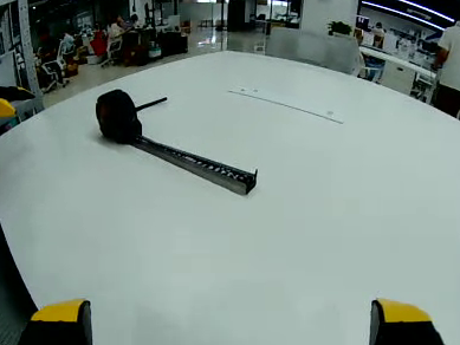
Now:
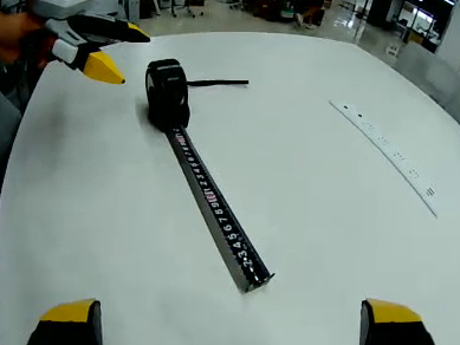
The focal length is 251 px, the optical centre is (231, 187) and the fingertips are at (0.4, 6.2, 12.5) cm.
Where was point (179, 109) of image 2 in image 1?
[132, 124]
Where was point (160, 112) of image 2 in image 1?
[118, 131]
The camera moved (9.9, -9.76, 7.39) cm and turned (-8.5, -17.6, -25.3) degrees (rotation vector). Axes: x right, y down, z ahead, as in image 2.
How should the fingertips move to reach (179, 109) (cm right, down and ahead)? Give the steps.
In image 1: (132, 124)
Lens distortion: large, but it mostly cancels out here
With the camera's turn undone = (132, 124) rotated by (8.5, 17.6, 25.3) degrees = (252, 67)
Parallax in x = 252 - 179 = 73 px
Pixels from centre = 252 - 231 = 21 px
Depth = (focal length × move right - pixels from centre × move ahead) / parallax = (251 × 9.9 - 21 × 7.39) / 73 = (2484.9 - 155.19) / 73 = 2329.71 / 73 = 31.9 cm
Right of the camera ≈ -7.0 cm
Down from the camera ≈ -10.5 cm
Offset = (right, down, depth) - fingertips = (-7.0, -10.5, 31.9) - (0.4, 6.2, 12.5) = (-7.4, -16.7, 19.4) cm
Between the fingers? no
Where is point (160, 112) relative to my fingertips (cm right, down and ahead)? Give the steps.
In image 1: (118, 131)
Lens distortion: large, but it mostly cancels out here
With the camera's turn undone = (118, 131) rotated by (8.5, 17.6, 25.3) degrees = (237, 70)
Parallax in x = 237 - 160 = 77 px
Pixels from centre = 237 - 231 = 6 px
Depth = (focal length × move right - pixels from centre × move ahead) / parallax = (251 × 9.9 - 6 × 7.39) / 77 = (2484.9 - 44.34) / 77 = 2440.56 / 77 = 31.7 cm
Right of the camera ≈ -9.6 cm
Down from the camera ≈ -10.1 cm
Offset = (right, down, depth) - fingertips = (-9.6, -10.1, 31.7) - (0.4, 6.2, 12.5) = (-10.0, -16.3, 19.2) cm
Between the fingers? no
